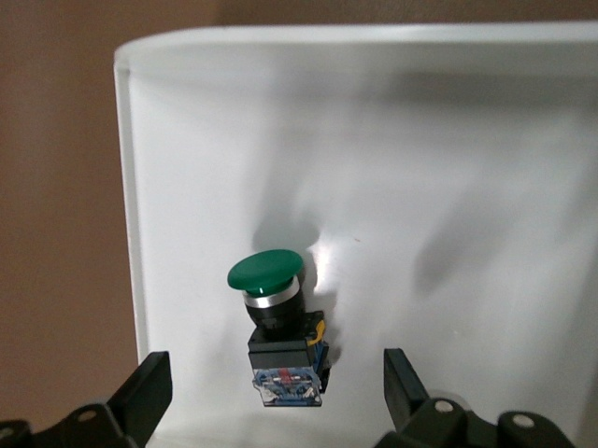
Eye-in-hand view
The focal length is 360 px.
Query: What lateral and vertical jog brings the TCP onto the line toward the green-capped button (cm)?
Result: left: 0.8 centimeters and up: 3.1 centimeters
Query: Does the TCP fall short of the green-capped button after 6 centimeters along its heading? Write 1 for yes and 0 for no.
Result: 0
